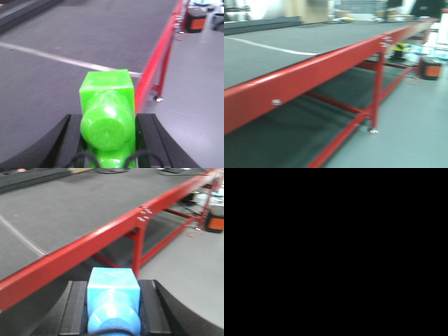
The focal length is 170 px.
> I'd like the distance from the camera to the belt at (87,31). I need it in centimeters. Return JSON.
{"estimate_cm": 98.6}
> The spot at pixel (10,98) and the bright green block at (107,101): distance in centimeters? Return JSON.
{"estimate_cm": 63.7}
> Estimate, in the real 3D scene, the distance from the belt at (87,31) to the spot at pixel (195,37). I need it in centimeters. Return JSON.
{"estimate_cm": 184.2}
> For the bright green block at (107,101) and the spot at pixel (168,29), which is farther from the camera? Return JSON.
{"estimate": "spot at pixel (168,29)"}
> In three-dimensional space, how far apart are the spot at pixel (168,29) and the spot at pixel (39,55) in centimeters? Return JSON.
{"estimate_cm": 66.6}
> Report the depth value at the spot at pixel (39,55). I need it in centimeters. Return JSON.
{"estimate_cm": 83.2}
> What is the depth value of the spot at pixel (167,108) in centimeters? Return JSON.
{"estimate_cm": 150.7}
